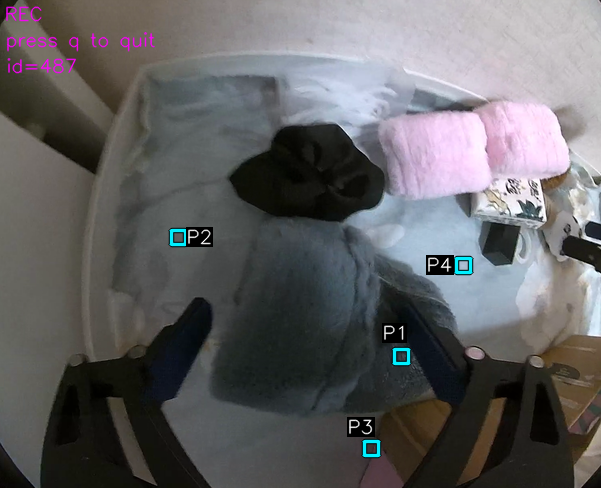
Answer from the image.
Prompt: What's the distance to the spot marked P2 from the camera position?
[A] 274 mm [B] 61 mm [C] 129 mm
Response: C

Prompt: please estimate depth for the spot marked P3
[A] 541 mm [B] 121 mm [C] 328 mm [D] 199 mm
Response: B

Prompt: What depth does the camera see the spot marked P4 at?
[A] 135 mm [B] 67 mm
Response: A

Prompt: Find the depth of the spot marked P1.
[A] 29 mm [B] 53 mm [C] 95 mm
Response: C

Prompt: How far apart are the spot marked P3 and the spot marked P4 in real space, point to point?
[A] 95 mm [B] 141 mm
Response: B

